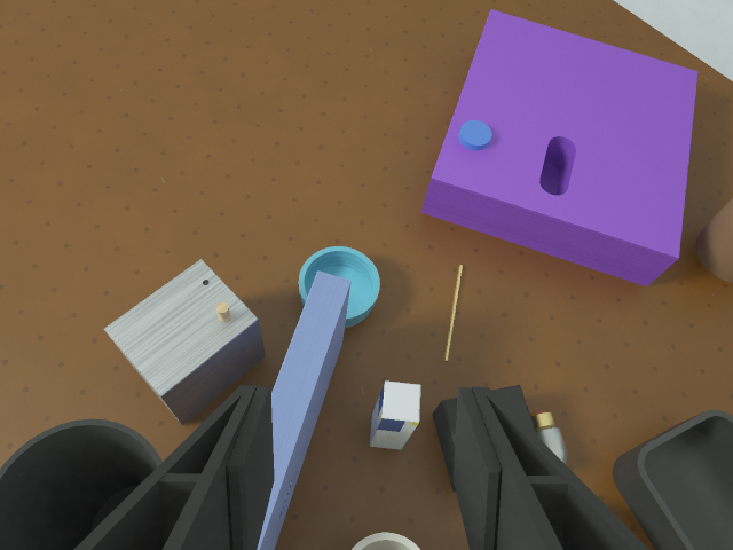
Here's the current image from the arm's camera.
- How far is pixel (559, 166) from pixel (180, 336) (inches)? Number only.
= 13.6
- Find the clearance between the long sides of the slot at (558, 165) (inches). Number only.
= 0.9
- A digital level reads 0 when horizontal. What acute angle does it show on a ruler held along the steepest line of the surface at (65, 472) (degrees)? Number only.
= 83
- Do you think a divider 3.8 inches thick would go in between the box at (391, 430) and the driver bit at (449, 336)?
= no
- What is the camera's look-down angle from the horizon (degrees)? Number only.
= 62
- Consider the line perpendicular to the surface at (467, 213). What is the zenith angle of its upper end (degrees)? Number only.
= 90
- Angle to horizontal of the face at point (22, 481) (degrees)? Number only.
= 83
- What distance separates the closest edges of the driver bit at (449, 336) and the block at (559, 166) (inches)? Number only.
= 1.5
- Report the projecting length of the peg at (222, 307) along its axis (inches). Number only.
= 0.6
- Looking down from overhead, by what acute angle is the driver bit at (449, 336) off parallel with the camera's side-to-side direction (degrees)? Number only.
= 78
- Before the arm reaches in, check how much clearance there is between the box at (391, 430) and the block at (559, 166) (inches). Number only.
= 6.8
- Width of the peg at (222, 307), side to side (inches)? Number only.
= 0.3
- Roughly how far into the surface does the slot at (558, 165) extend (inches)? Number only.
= 1.4
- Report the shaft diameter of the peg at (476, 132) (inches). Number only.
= 1.0
